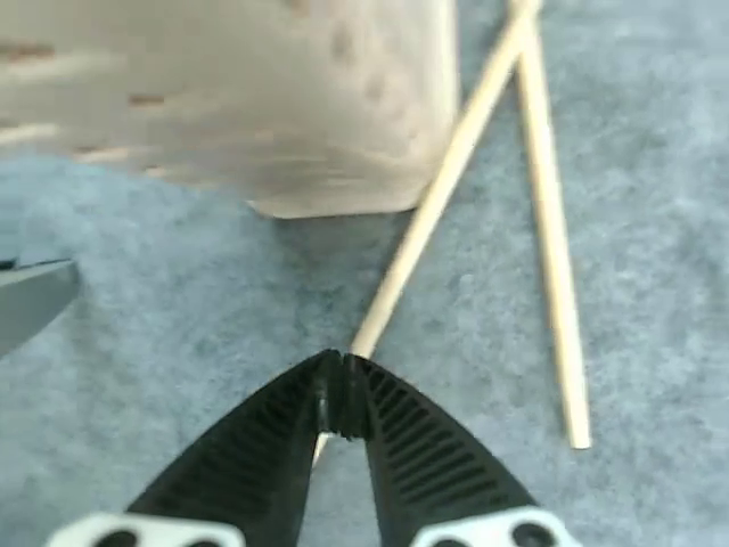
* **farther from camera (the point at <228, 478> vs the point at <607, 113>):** The point at <607, 113>.
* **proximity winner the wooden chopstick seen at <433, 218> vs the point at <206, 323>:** The wooden chopstick seen at <433, 218>.
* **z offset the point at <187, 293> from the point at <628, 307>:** 5.6 cm.
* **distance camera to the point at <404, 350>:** 16.5 cm.
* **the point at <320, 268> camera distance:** 17.8 cm.
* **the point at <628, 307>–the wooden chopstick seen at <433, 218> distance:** 6.2 cm.
